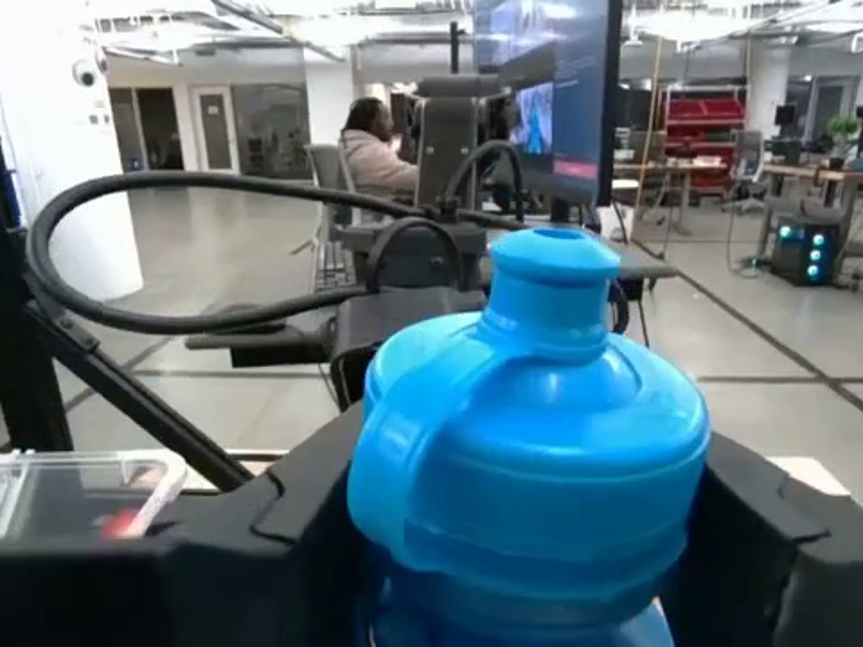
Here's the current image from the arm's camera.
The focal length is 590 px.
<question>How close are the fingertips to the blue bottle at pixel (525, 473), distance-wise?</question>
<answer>It measures 4 cm.</answer>
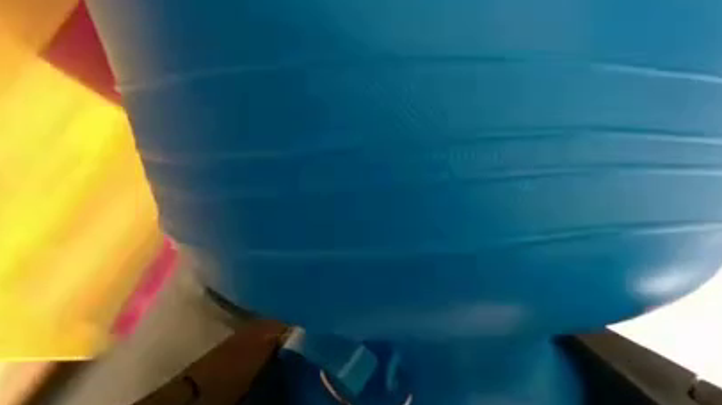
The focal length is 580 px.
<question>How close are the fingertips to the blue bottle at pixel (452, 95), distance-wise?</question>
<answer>It measures 6 cm.</answer>
